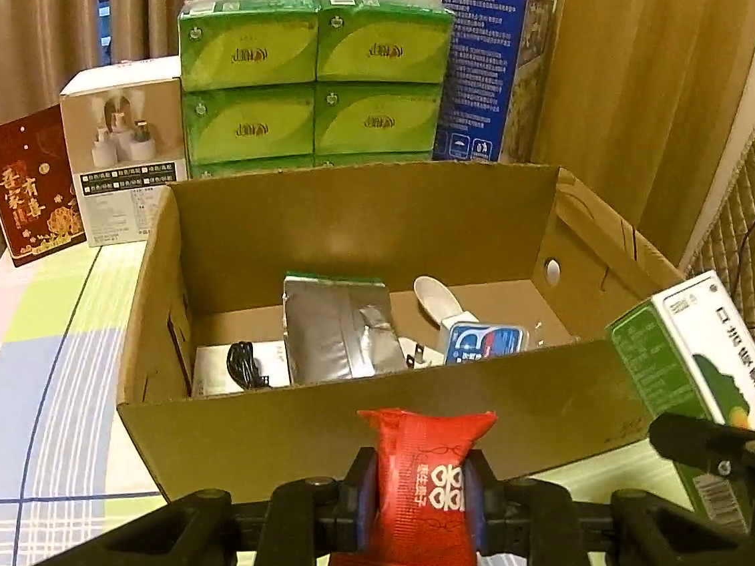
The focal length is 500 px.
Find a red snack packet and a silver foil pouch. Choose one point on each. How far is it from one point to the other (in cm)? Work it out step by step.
Red snack packet: pixel (420, 548), depth ≈ 13.7 cm
Silver foil pouch: pixel (338, 322), depth ≈ 35.5 cm
Gap in the image plane ≈ 9.5 cm
Depth gap = 35.5 − 13.7 = 21.8 cm
Distance = √(gap in the image plane² + depth gap²) = √(9.5² + 21.8²) = 23.8 cm
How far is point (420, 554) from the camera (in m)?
0.136
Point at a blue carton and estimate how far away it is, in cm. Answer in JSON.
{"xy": [490, 105], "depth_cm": 50.4}
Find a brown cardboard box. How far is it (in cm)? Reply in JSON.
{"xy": [486, 229], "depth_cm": 44.3}
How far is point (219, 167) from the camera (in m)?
0.467
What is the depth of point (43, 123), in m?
0.354
